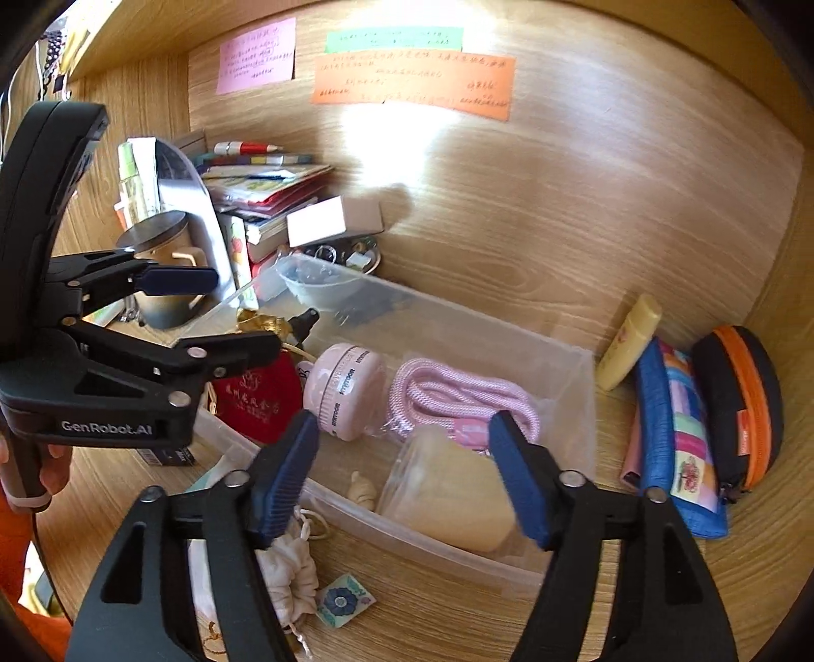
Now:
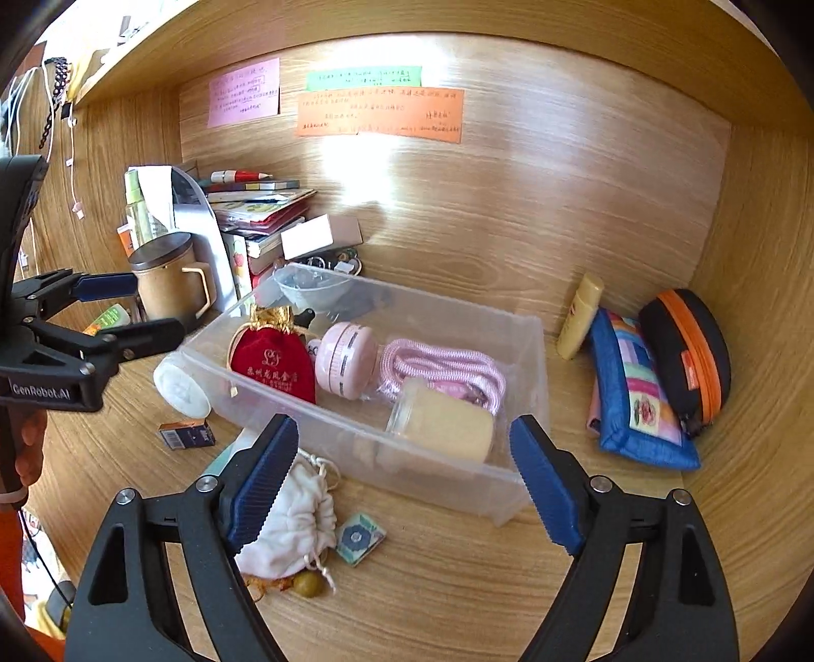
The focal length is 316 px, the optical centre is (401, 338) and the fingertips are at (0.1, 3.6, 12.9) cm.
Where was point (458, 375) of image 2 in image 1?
[484, 410]
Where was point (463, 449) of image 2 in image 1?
[480, 527]
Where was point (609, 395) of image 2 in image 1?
[653, 451]
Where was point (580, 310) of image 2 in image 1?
[630, 338]
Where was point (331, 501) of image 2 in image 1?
[313, 567]
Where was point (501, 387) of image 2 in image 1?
[533, 429]
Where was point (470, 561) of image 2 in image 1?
[468, 634]
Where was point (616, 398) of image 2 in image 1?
[661, 457]
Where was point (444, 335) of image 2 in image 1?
[472, 356]
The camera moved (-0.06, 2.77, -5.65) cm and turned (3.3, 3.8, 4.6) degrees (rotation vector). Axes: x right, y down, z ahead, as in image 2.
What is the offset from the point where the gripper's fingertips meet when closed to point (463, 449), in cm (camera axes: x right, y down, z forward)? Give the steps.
Match in image 1: (480, 527)
Lens distortion: too large to triangulate
Estimated depth ≈ 18.3 cm
Right of the camera ≈ 3.8 cm
Down from the camera ≈ 6.9 cm
From the fingertips = (right, down, depth) - fingertips = (3.8, 6.9, 18.3) - (0.1, 3.6, 12.9) = (3.7, 3.3, 5.4) cm
Would the fingertips close on that exact spot? no
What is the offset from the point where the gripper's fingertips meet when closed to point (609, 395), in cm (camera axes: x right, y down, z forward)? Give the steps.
Match in image 1: (653, 451)
Lens distortion: too large to triangulate
Estimated depth ≈ 22.6 cm
Right of the camera ≈ 17.9 cm
Down from the camera ≈ 5.0 cm
From the fingertips = (right, down, depth) - fingertips = (17.9, 5.0, 22.6) - (0.1, 3.6, 12.9) = (17.8, 1.4, 9.7) cm
Would the fingertips close on that exact spot? no
